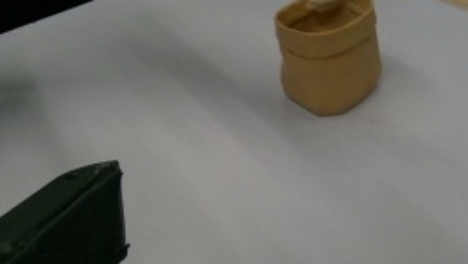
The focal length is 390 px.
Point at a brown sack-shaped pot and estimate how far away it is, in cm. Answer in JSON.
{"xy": [329, 40], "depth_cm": 27.1}
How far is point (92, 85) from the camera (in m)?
0.409
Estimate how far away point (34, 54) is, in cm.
48.0
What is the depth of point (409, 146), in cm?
28.7
